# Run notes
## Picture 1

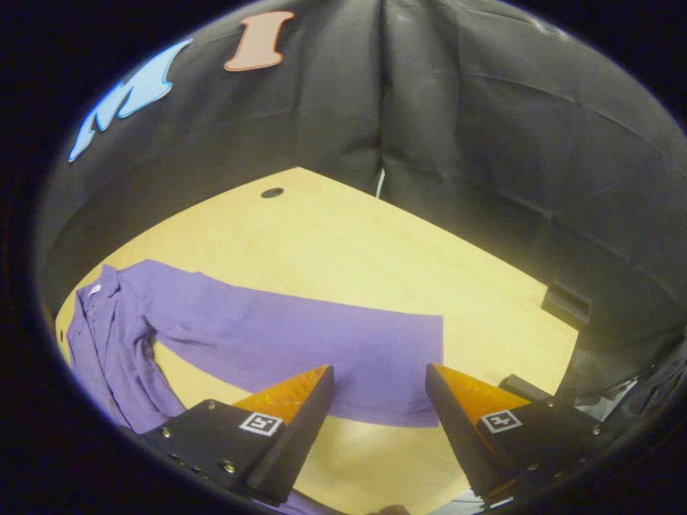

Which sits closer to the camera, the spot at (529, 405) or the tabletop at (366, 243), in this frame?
the spot at (529, 405)
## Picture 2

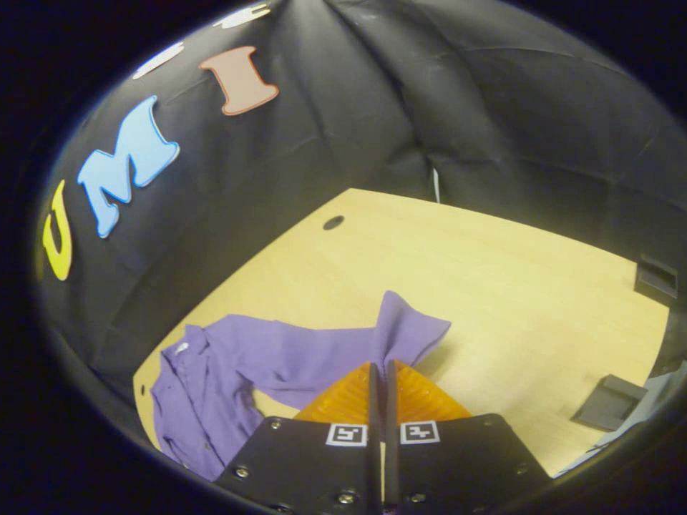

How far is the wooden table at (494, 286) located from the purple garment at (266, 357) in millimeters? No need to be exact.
297 mm
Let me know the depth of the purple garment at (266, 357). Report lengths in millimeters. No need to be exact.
266 mm
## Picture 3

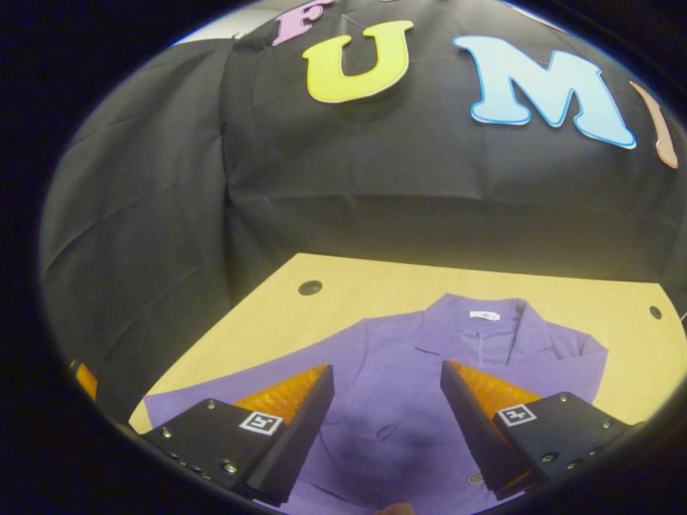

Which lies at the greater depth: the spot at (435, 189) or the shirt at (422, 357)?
the spot at (435, 189)
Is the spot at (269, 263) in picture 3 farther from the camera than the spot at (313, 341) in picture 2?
yes
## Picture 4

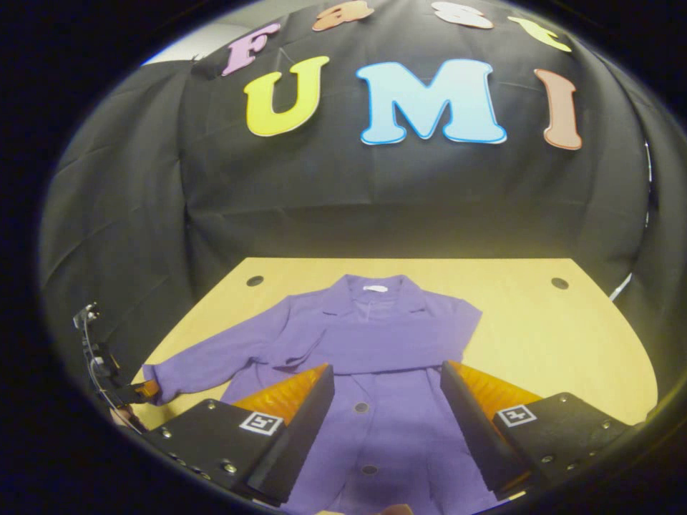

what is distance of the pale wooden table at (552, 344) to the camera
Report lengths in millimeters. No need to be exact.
253 mm
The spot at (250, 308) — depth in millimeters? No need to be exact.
527 mm
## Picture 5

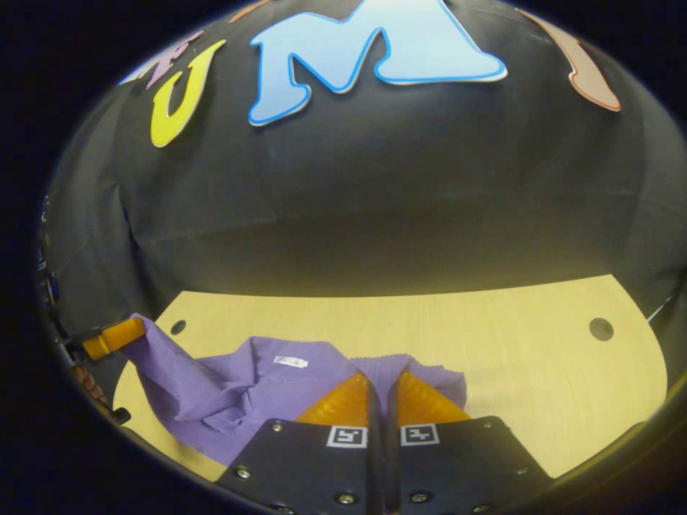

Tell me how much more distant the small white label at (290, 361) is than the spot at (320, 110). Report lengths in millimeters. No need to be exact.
58 mm
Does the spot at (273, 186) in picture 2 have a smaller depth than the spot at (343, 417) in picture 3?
no
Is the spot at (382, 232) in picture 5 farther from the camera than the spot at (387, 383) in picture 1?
yes
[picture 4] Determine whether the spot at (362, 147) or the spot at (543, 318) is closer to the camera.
the spot at (543, 318)
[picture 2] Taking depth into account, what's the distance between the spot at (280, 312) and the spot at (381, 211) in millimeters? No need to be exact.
283 mm
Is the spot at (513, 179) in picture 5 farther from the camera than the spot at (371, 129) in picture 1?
no
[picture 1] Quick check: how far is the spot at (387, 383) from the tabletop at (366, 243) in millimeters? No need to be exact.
208 mm
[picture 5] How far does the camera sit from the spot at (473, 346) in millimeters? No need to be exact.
247 mm
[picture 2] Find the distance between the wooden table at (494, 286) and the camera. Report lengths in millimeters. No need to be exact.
204 mm
